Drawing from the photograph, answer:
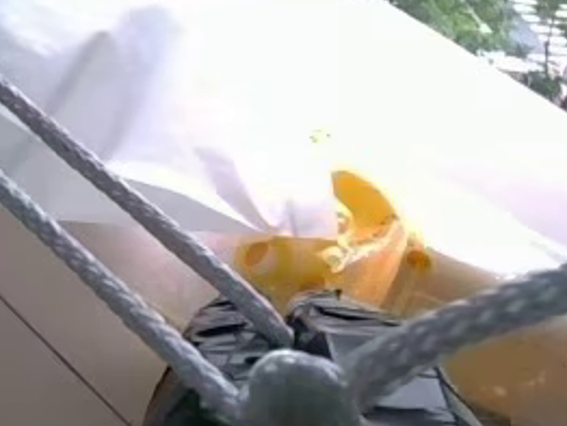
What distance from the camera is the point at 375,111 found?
0.57 metres

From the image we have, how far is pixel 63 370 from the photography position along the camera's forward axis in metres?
0.33

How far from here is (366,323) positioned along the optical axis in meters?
0.07

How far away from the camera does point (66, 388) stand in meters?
0.32

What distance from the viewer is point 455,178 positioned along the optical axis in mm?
540

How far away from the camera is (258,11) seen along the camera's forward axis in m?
0.64

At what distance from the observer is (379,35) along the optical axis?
67.1 centimetres

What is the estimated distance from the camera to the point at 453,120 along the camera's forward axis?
598mm

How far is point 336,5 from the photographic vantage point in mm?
691
